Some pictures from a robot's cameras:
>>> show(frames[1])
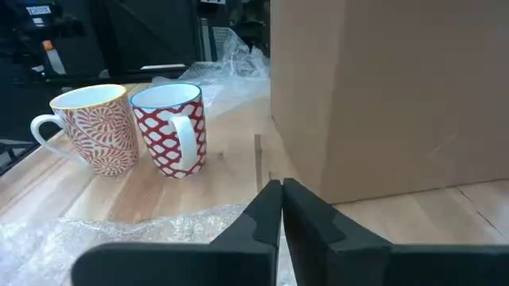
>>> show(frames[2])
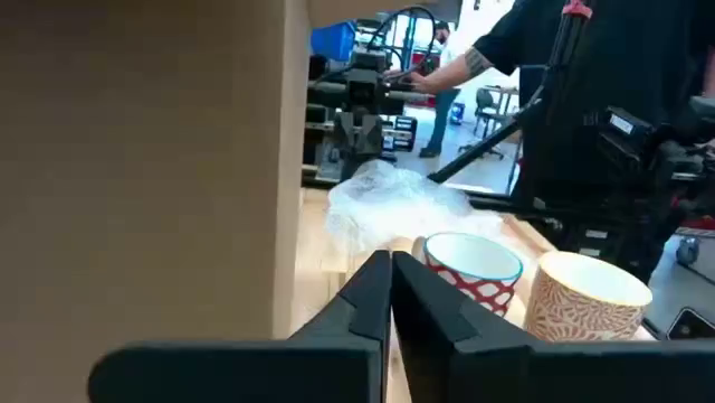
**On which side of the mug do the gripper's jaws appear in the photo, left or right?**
left

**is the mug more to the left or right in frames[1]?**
left

